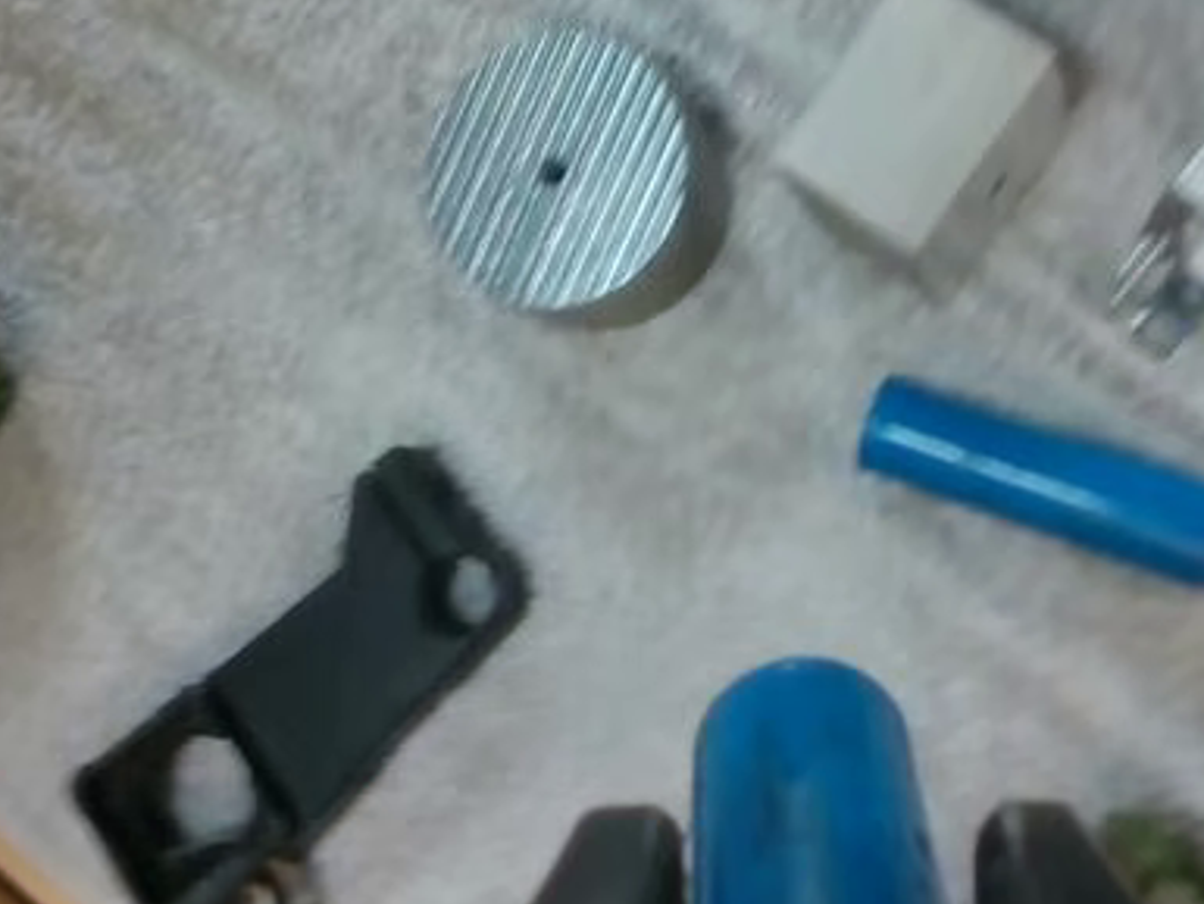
Q: Give me the width of the round grey metal disc, please.
A: 1.9 inches.
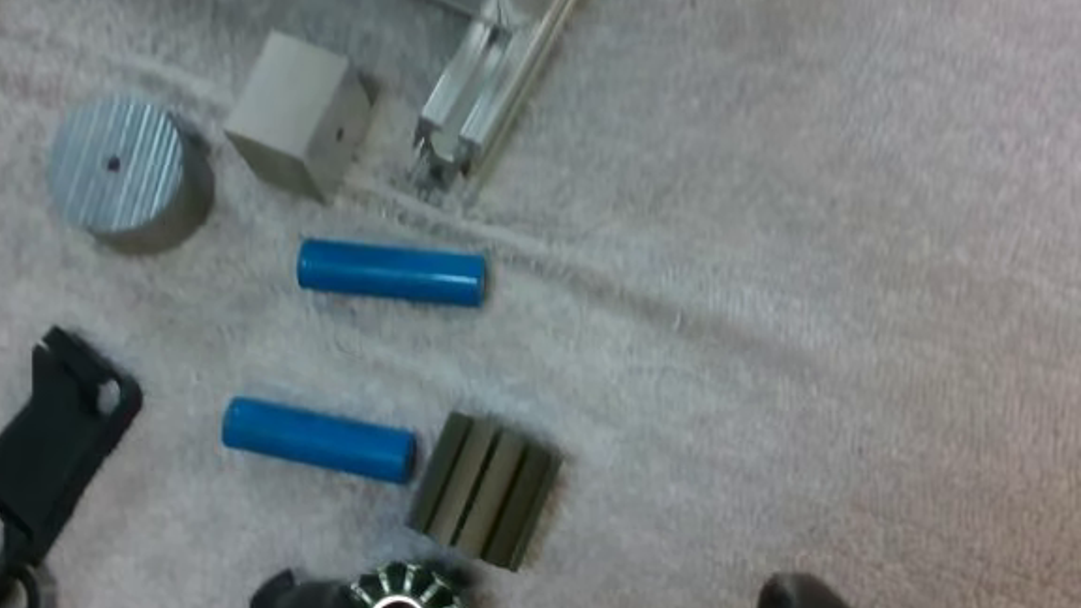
Q: Give me the width of the small grey block near <303, 109>, please.
A: 1.8 inches.
